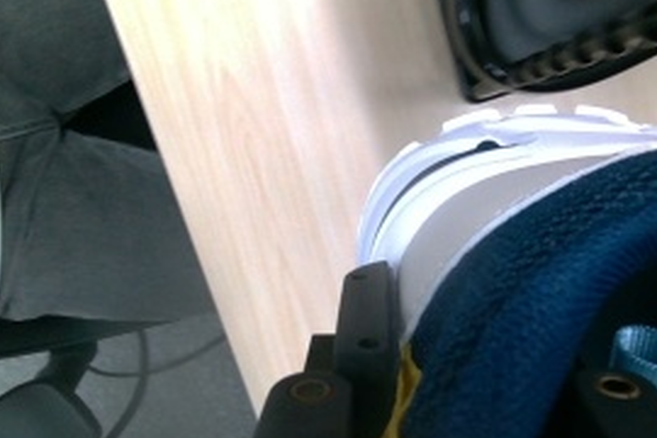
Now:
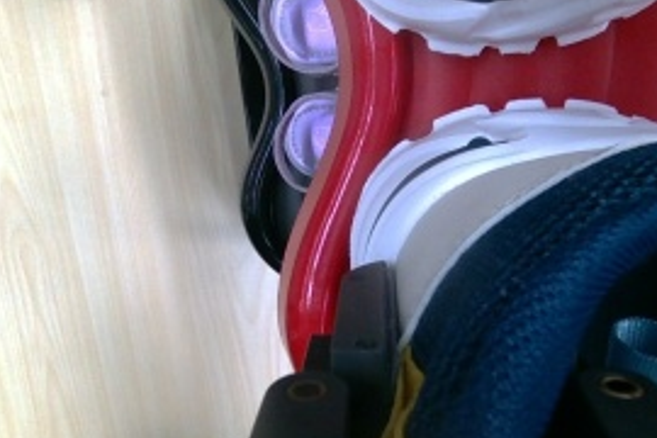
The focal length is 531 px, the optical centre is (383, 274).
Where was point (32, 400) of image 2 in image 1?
[269, 288]
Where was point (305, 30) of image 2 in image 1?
out of view
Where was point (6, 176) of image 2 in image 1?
[225, 69]
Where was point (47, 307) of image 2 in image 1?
[272, 194]
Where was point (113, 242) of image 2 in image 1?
[321, 119]
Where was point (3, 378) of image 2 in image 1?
[243, 268]
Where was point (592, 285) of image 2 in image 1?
on the gripper
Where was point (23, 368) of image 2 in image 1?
[258, 257]
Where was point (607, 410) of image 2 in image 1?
on the gripper
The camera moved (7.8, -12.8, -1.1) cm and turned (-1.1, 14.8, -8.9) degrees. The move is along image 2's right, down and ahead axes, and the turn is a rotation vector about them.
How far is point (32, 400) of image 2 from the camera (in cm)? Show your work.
Same point in image 1: (269, 288)
Lens distortion: small
Without the rotation = (269, 288) rotated by (1.1, -14.8, 8.9) degrees = (114, 248)
Parallax in y = 248 - 400 = -152 px
Pixels from centre = 248 - 274 = -26 px
Depth = (focal length × move down - pixels from centre × move ahead) / parallax = (531 × (-12.8) - (-26) × (-1.1)) / (-152) = (-6796.8 - 28.6) / (-152) = -6825.4 / (-152) = 44.9 cm
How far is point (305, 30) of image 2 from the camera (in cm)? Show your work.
Same point in image 1: out of view, so can't triangulate
Estimated depth ≈ 30.6 cm
